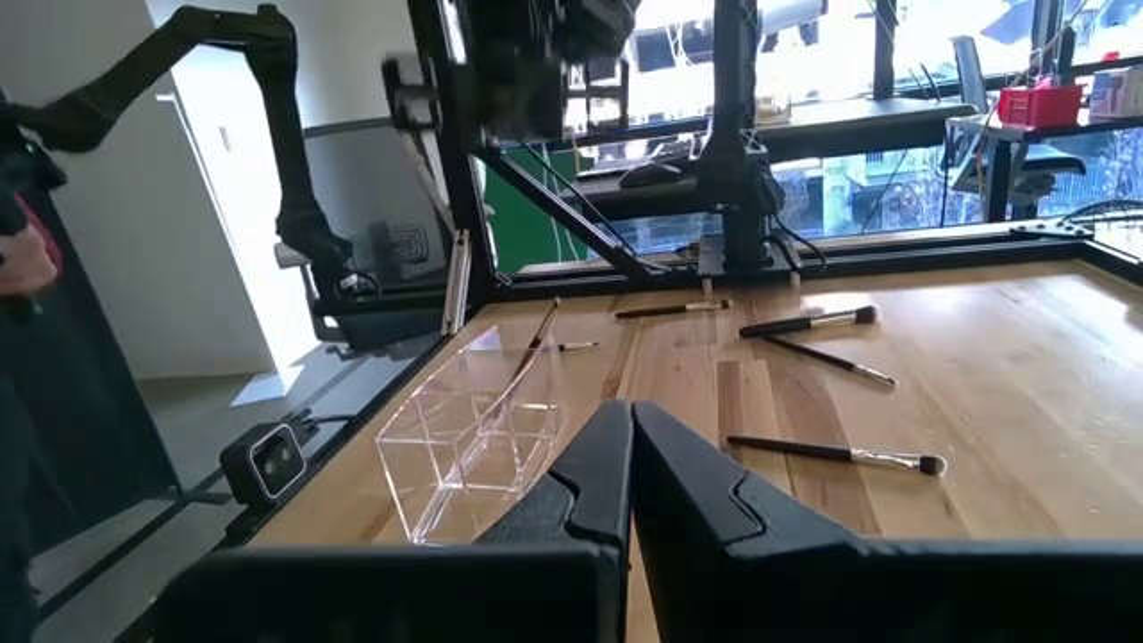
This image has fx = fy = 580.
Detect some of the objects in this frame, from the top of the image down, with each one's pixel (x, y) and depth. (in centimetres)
1. red box: [1027, 108], 215.0 cm
2. office chair: [1034, 168], 236.1 cm
3. black makeup brush: [867, 315], 58.0 cm
4. clear acrylic organizer: [474, 438], 47.3 cm
5. black camera: [268, 461], 41.4 cm
6. black makeup brush: [927, 465], 36.0 cm

